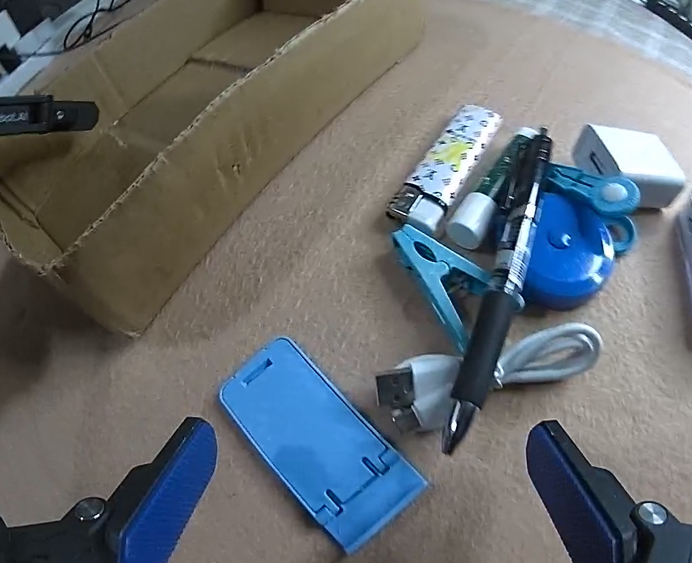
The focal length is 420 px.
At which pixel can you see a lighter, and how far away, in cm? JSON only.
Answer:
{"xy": [450, 168], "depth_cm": 17.7}

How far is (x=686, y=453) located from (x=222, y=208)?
21.8 centimetres

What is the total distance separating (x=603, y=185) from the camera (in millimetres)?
144

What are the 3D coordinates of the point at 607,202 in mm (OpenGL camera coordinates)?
(101, 32, -138)

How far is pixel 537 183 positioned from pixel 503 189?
0.050ft

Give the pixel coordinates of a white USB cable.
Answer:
(518, 362)

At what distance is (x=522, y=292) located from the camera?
147 mm

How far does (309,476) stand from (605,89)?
0.884 feet

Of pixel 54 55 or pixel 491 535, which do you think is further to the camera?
pixel 54 55

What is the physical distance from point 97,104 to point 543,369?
30.8cm

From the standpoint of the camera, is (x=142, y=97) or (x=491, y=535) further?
(x=142, y=97)

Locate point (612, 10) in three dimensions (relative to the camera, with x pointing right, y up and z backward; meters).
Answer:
(0.236, 0.253, -0.266)

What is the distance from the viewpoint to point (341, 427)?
14.1 centimetres

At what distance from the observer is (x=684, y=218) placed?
149 mm

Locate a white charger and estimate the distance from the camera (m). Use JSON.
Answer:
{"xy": [630, 164], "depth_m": 0.143}

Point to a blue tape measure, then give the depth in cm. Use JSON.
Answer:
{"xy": [566, 250], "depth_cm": 14.6}

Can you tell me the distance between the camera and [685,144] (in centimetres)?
18.0

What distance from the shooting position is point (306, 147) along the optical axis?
0.212 m

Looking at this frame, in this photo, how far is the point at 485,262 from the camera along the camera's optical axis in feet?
0.538

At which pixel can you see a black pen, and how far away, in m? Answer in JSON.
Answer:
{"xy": [498, 304], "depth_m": 0.129}

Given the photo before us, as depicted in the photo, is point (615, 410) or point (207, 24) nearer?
point (615, 410)

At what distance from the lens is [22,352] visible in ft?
0.603

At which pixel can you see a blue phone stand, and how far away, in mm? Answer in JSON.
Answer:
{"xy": [316, 444], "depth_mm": 139}
